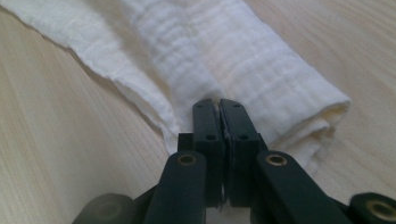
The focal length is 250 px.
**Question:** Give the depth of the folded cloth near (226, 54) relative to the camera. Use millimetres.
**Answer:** 121 mm

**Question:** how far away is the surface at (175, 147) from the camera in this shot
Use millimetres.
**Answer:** 96 mm

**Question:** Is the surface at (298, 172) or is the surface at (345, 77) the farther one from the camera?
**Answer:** the surface at (345, 77)

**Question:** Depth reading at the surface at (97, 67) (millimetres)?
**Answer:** 132 mm

